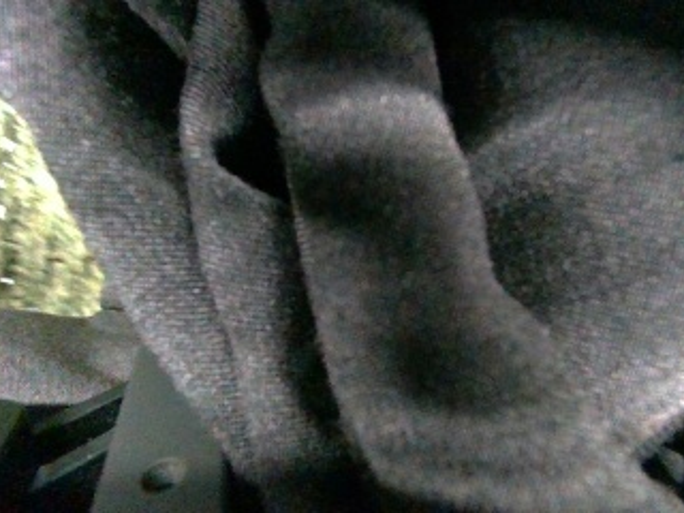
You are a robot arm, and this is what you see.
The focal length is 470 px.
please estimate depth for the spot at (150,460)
6.2 centimetres
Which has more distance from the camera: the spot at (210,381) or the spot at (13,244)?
the spot at (13,244)
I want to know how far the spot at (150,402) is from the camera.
7.0 centimetres
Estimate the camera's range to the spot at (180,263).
6.1 centimetres
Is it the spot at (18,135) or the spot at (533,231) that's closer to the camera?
the spot at (533,231)
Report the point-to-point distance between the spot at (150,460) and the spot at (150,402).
1.0 centimetres
